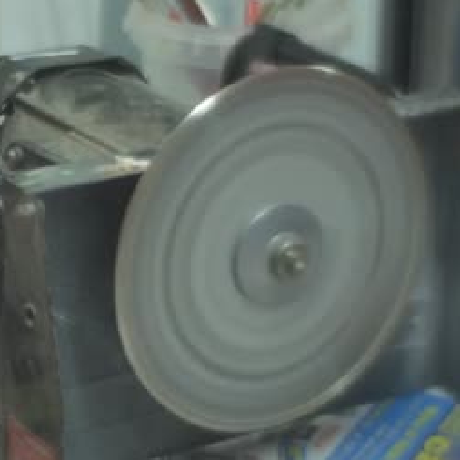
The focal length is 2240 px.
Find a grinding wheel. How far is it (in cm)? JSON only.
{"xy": [271, 250], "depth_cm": 86.1}
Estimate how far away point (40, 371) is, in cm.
83.1
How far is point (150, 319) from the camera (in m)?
0.847
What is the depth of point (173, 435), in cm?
89.1
